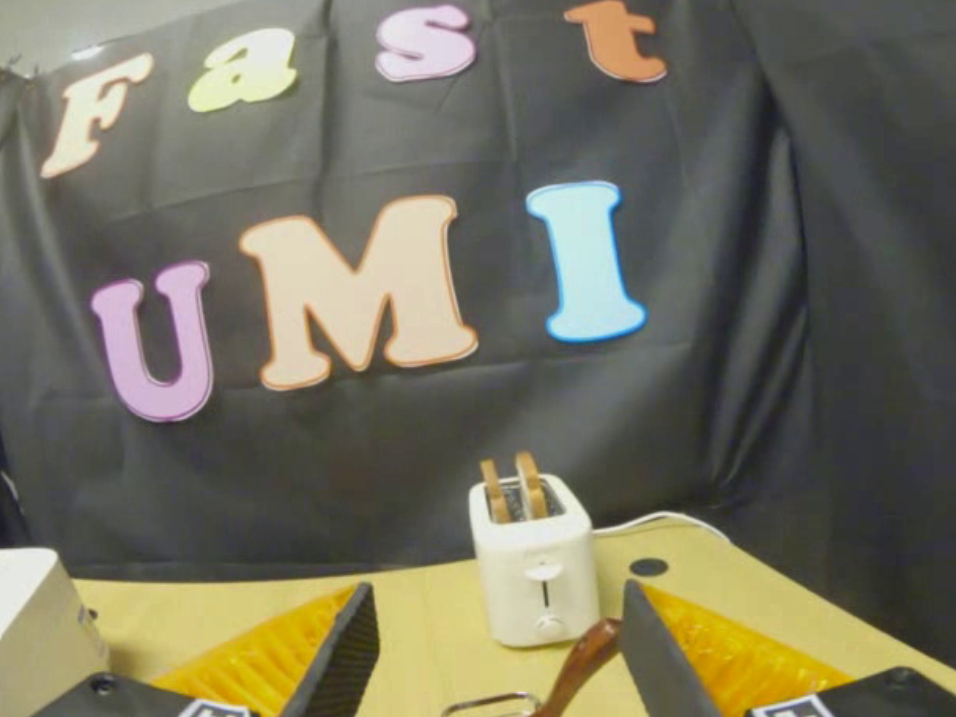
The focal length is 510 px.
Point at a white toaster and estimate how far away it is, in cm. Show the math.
Pixel: (537, 568)
Endpoints: (478, 568), (592, 552)
Apparent size = √((592 − 478)² + (568 − 552)²) = 115 px
True size ≈ 12.3 cm
Depth = focal length × true size / apparent size = 510 × 12.3 / 115 = 54.5 cm
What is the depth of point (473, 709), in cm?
42.0
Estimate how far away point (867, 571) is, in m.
0.78
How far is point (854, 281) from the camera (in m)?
0.78
